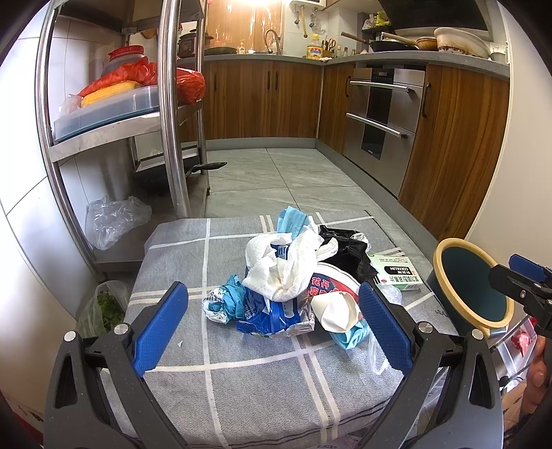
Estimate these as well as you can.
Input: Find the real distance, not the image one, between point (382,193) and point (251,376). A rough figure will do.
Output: They're about 1.02 metres apart.
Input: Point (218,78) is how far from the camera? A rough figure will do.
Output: Point (218,78) sits about 1.25 metres away.
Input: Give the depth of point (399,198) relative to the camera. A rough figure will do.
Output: Point (399,198) sits about 0.84 metres away.
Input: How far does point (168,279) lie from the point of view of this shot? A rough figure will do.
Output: Roughly 0.31 metres from the viewpoint.
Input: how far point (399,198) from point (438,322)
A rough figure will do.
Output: Close to 0.73 metres.
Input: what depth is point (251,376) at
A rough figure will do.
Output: Approximately 0.20 metres.
